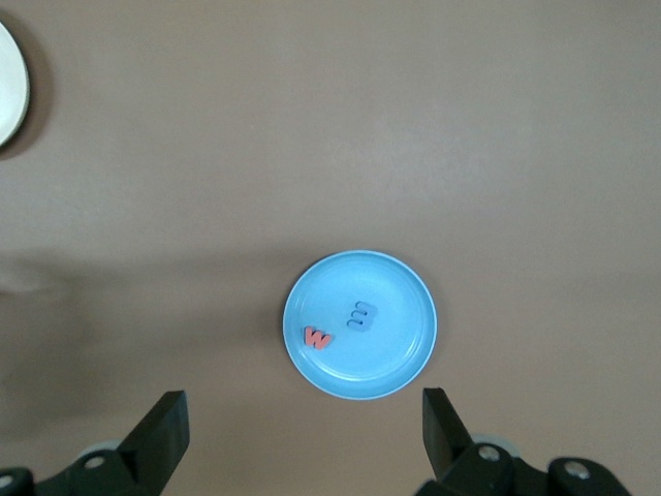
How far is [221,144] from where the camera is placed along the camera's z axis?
51.5cm

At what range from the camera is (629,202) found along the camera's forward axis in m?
0.507

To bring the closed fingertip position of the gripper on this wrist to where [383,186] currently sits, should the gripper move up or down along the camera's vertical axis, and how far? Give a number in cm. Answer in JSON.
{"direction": "up", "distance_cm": 14.1}

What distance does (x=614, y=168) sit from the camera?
1.650 ft

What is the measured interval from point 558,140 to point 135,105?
542 millimetres

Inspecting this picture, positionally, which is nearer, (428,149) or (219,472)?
(428,149)

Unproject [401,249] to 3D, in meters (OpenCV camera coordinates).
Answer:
(0.089, 0.000, 0.523)

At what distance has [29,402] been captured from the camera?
1.849ft

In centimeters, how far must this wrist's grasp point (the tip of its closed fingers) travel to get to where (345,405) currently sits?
41.7

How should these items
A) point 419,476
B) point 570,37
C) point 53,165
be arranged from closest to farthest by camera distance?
point 570,37 → point 53,165 → point 419,476

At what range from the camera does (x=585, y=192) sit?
0.507m

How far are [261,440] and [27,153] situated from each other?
0.501 m

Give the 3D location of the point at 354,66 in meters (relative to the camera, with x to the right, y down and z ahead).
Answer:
(0.028, -0.229, 0.499)

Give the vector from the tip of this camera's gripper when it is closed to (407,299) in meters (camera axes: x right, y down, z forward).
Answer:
(0.108, 0.005, 0.358)

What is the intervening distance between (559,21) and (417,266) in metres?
0.347

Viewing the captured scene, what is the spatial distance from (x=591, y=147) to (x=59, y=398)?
0.795m

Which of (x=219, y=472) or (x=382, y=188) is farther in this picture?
(x=219, y=472)

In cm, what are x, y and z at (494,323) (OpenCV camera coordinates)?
(21.5, 9.9, 53.0)

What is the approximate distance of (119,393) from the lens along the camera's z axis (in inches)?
21.98

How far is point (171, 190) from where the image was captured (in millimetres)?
523

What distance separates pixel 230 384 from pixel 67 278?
0.873ft

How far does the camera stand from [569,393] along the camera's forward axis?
538 millimetres

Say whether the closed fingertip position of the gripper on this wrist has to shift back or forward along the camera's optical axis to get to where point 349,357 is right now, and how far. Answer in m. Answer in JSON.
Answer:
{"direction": "forward", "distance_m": 0.371}

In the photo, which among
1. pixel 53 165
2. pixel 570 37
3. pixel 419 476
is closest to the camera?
pixel 570 37

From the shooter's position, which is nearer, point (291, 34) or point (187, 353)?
point (291, 34)

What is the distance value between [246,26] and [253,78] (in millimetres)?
63

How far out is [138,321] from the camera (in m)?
0.545
